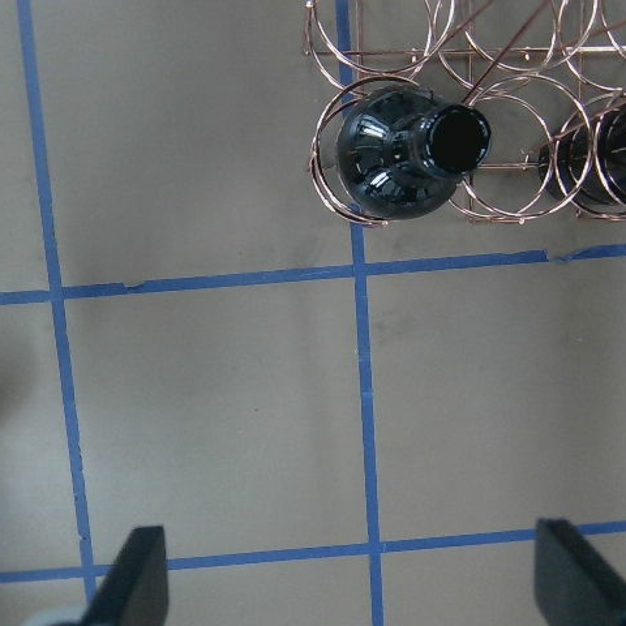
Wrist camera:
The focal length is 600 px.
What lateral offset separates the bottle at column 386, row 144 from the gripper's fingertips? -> For the bottle at column 386, row 144: 3.1 centimetres to the right.
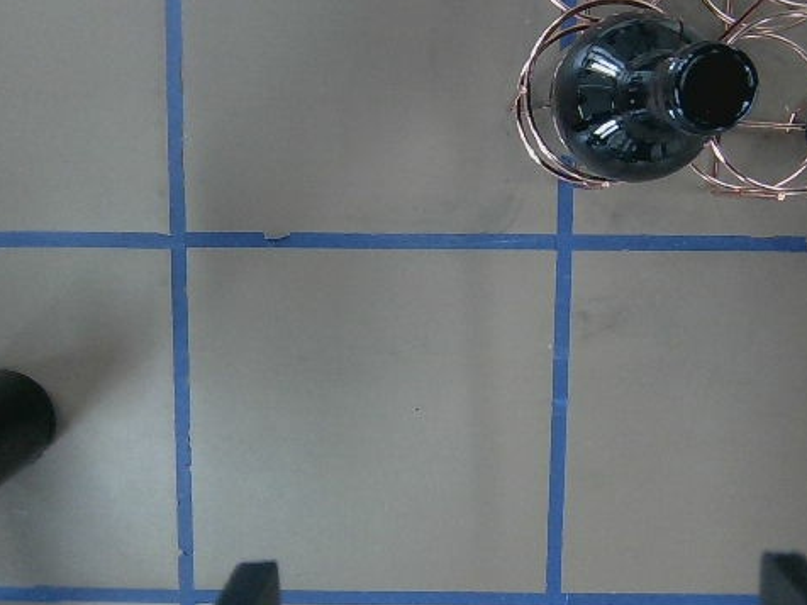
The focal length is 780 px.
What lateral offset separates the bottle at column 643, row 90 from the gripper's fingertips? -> For the bottle at column 643, row 90: 5.7 centimetres to the right.
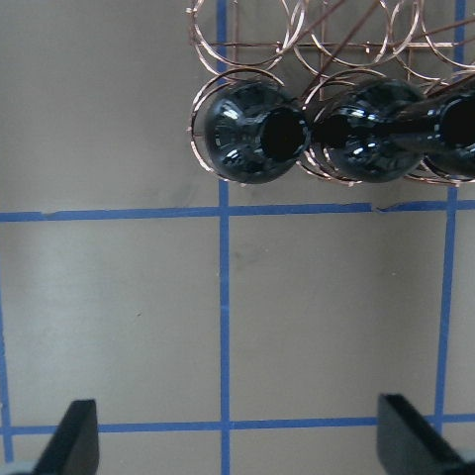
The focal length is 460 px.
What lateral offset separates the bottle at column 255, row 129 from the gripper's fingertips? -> For the bottle at column 255, row 129: 1.5 centimetres to the right.
